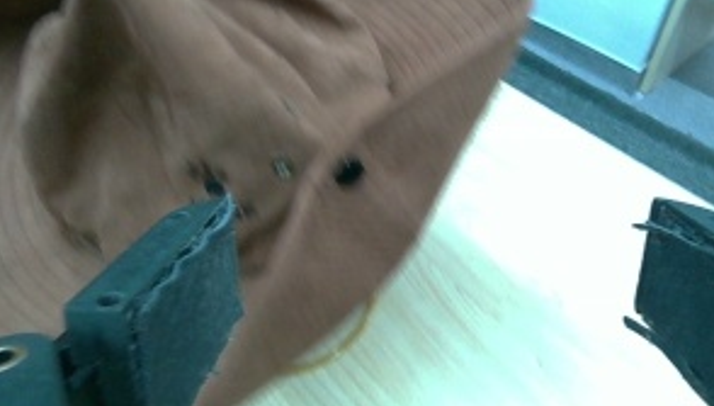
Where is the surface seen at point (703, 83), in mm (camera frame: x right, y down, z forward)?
(1045, -359, 1508)

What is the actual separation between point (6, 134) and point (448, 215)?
0.33 meters

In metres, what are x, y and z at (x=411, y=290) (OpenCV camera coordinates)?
(0.046, 0.071, 0.431)

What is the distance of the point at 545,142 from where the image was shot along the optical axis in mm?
536

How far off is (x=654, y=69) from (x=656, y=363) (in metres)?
1.32

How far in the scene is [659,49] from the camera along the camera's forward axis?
54.27 inches

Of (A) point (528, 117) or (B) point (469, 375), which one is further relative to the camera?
(A) point (528, 117)

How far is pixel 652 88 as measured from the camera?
59.07 inches

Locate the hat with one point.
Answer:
(180, 120)

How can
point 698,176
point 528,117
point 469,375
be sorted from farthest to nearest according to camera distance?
1. point 698,176
2. point 528,117
3. point 469,375

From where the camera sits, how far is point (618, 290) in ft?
1.38

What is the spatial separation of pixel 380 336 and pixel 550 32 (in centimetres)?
145.1

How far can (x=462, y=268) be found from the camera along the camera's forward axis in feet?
1.45

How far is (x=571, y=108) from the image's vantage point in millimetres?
1470

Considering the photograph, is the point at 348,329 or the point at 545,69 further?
the point at 545,69

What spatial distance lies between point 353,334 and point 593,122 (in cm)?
126.0

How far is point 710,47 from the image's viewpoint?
162.4 cm

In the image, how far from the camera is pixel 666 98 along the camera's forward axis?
147.3cm
